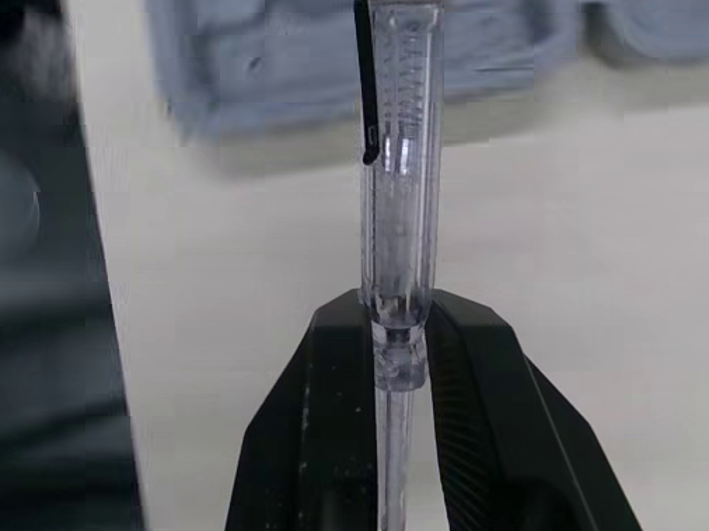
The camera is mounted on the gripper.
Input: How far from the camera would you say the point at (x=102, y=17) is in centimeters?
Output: 16.8
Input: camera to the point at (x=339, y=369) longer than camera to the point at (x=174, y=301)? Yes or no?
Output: no
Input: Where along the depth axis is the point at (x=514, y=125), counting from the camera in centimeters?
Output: 16.3
